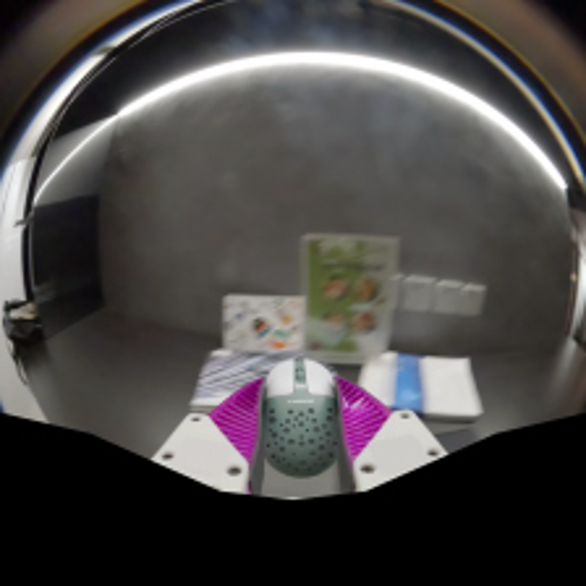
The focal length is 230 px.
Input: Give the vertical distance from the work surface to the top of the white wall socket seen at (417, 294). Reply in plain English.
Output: The top of the white wall socket seen at (417, 294) is 230 millimeters above the work surface.
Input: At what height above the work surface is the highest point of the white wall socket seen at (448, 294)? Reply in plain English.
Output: Measured up from the work surface, the highest point of the white wall socket seen at (448, 294) is at 231 millimeters.
